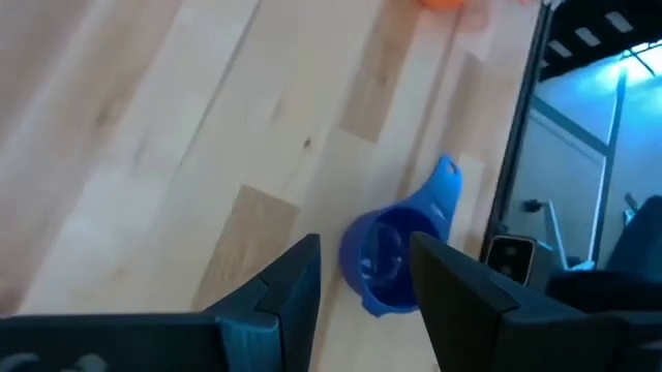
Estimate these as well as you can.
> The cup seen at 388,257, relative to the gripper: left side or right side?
I'm going with right.
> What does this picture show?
Two dark gripper fingers are positioned around a small blue cup on a light wooden tabletop, with part of an orange object near the top edge and a bluish floor area off to the right.
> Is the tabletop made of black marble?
No, the tabletop looks like light-coloured wood.
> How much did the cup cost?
The photo can't show what the cup cost, so I can't tell.
